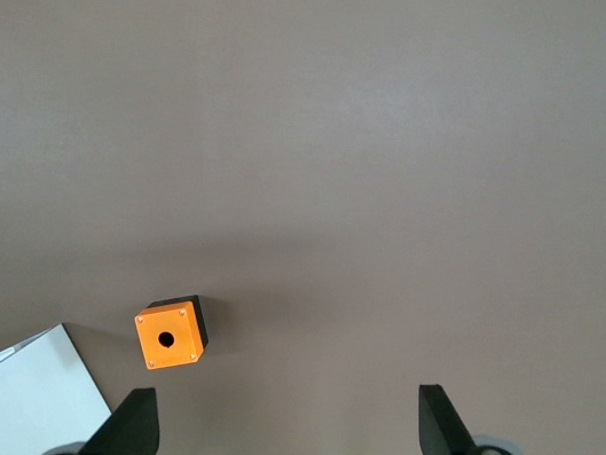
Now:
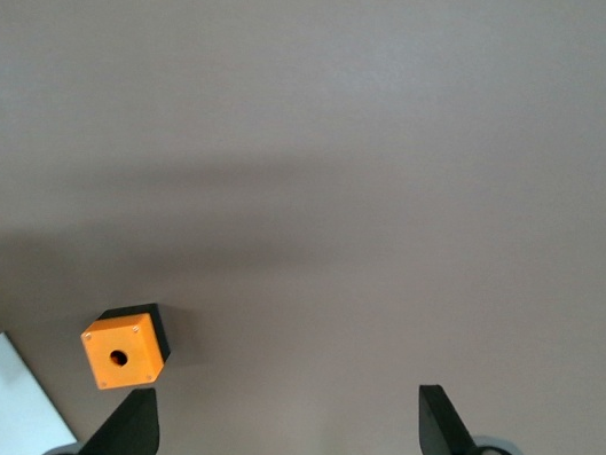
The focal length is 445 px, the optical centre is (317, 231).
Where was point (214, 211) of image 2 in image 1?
[250, 211]
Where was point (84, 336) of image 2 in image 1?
[136, 319]
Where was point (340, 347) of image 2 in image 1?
[361, 335]
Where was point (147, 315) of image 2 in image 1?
[190, 303]
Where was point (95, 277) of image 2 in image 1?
[145, 272]
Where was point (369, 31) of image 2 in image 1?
[380, 58]
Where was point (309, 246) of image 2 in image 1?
[333, 241]
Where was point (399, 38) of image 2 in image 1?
[405, 63]
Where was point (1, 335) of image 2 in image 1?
[59, 326]
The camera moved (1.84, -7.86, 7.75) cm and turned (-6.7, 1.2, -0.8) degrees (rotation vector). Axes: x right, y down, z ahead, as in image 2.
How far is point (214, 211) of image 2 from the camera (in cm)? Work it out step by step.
Match in image 1: (250, 211)
Lens distortion: small
Corrected for the turn = (250, 211) rotated by (6.7, -1.2, 0.8) degrees = (240, 157)
Shift in y = 157 - 211 = -54 px
Pixels from centre = 157 - 231 = -74 px
Depth = (focal length * move down - pixels from centre * move ahead) / shift = (445 * (-7.86) - (-74) * 7.75) / (-54) = (-3497.7 - (-573.5)) / (-54) = -2924.2 / (-54) = 54.2 cm
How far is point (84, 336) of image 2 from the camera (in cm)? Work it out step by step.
Match in image 1: (136, 319)
Lens distortion: small
Corrected for the turn = (136, 319) rotated by (6.7, -1.2, 0.8) degrees = (127, 264)
Shift in y = 264 - 336 = -72 px
Pixels from centre = 264 - 231 = 33 px
Depth = (focal length * move down - pixels from centre * move ahead) / shift = (445 * (-7.86) - 33 * 7.75) / (-72) = (-3497.7 - 255.75) / (-72) = -3753.45 / (-72) = 52.1 cm
